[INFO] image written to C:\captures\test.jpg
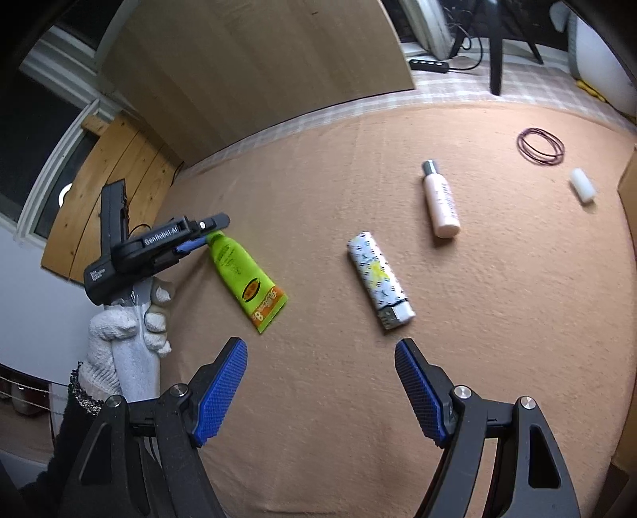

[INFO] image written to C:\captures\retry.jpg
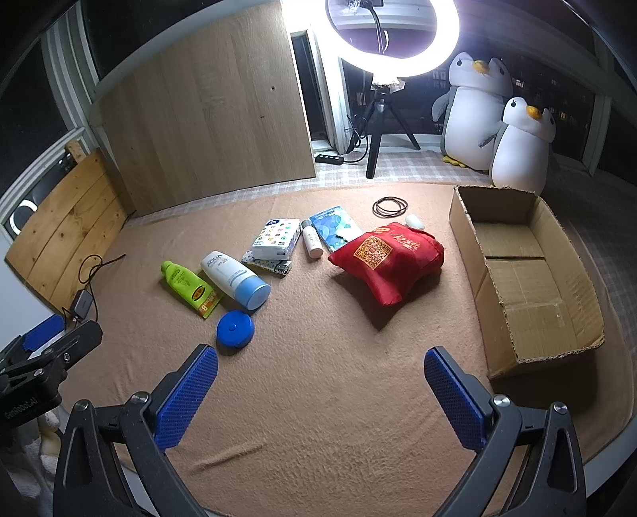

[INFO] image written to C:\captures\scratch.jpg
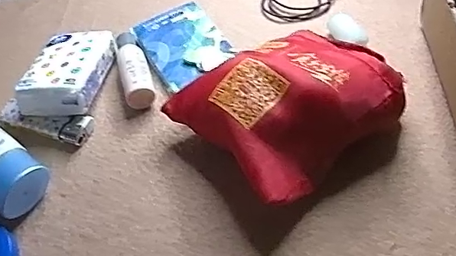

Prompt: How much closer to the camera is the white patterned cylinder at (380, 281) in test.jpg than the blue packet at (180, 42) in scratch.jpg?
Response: 16.4 centimetres

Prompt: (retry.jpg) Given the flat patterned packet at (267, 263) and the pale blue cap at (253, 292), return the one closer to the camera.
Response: the pale blue cap

